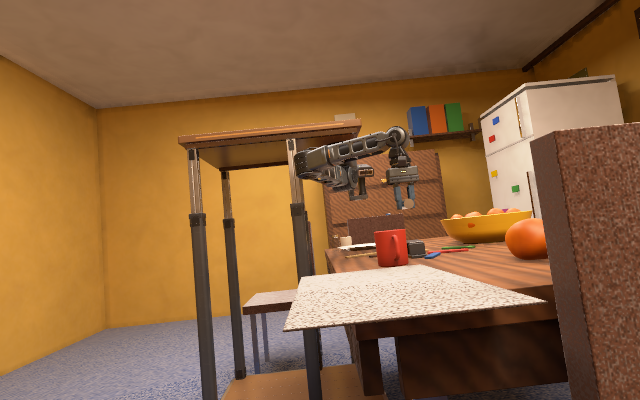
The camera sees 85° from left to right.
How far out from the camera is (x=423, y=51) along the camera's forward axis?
149.40 inches

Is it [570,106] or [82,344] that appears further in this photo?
[82,344]

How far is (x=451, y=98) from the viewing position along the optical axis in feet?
14.60

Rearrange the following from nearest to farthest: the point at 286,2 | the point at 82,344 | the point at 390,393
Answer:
1. the point at 390,393
2. the point at 286,2
3. the point at 82,344

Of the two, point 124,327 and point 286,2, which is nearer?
point 286,2

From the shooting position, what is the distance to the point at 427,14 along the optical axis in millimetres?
3127

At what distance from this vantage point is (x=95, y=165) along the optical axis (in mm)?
4261

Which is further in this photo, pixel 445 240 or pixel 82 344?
pixel 82 344

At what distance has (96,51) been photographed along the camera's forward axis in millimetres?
3165

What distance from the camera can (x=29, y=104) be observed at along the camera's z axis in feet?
10.93

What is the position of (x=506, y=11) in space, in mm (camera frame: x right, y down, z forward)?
(1713, -1731, 3208)

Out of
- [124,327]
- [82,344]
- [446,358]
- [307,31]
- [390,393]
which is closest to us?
[446,358]

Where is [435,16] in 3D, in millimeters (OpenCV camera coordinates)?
(1048, -1666, 3170)

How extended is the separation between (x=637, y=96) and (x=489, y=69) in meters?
1.64

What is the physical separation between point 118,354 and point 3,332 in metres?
0.88

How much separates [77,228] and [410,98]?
164.50 inches

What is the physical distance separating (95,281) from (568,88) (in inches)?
203.78

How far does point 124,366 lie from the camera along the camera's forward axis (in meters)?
2.69

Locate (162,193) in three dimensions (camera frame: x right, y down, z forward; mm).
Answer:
(-1939, -80, 4299)

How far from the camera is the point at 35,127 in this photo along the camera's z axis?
3.38 meters

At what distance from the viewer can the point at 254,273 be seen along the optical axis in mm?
4216

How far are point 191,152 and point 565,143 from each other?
1.31 meters

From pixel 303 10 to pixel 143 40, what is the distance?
1438 mm
